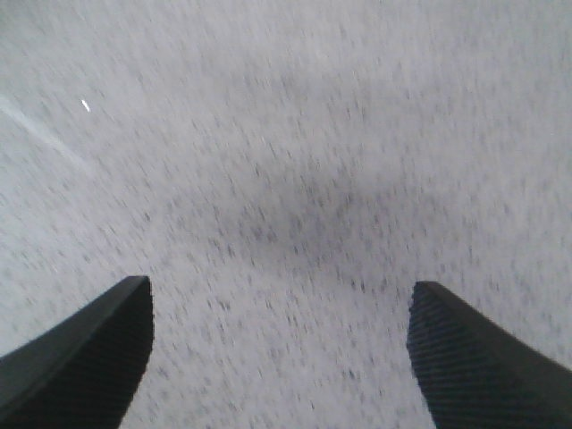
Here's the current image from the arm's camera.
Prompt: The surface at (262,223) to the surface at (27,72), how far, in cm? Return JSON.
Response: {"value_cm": 22.6}

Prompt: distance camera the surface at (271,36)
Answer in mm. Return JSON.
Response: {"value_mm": 343}

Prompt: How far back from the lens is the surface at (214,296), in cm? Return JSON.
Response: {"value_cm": 27.6}

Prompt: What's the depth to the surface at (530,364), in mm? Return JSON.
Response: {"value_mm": 77}

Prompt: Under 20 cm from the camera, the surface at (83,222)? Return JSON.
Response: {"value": false}

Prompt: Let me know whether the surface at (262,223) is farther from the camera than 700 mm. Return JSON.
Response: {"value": false}

